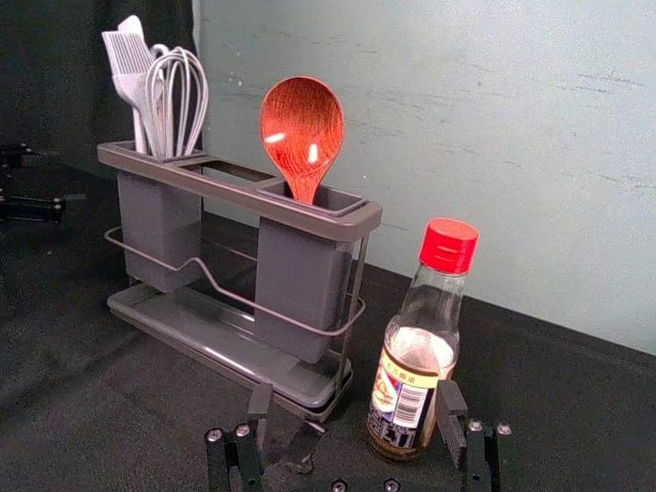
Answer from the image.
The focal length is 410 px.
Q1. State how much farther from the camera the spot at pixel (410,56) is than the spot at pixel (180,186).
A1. 43.3 centimeters

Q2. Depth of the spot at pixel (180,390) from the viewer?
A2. 31.4 centimeters

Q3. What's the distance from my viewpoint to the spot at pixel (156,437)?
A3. 27.4 centimeters

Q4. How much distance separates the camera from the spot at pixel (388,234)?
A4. 85.8 centimeters

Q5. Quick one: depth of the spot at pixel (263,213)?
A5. 26.2 centimeters

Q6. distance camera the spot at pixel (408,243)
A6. 84.6 centimeters

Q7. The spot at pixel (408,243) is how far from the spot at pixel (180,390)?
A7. 61.5 centimeters

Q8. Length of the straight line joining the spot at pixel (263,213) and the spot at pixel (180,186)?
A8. 7.4 centimeters

